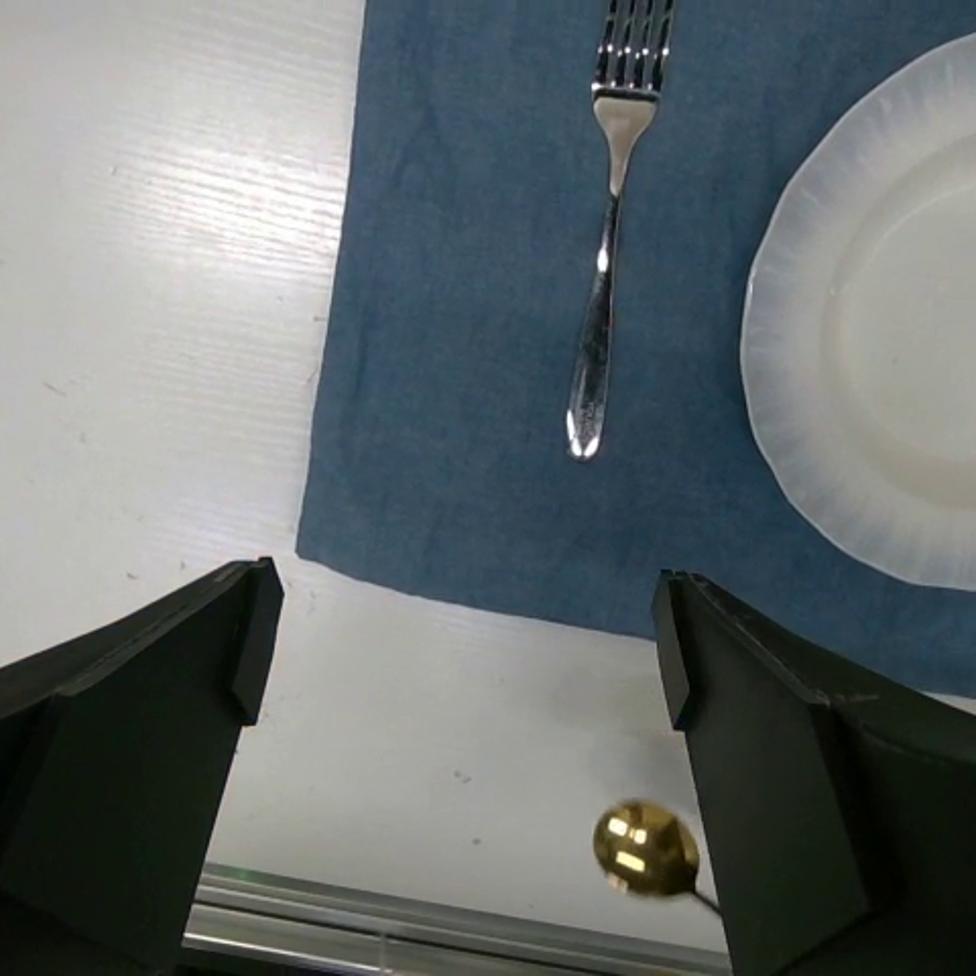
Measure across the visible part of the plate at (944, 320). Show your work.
Real size: about 19.9 cm
Edge pixels: (942, 47), (942, 586)
Size in pixels = 586 - 47 = 539 px
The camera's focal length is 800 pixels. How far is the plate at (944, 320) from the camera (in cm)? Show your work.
Distance from the camera = focal length * real size / size in pixels = 800 * 19.9 / 539 = 29.5 cm
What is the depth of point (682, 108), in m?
0.306
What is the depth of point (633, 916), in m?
0.429
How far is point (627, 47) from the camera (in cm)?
30.1
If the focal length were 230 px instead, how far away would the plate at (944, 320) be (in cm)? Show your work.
Distance from the camera = focal length * real size / size in pixels = 230 * 19.9 / 539 = 8.5 cm
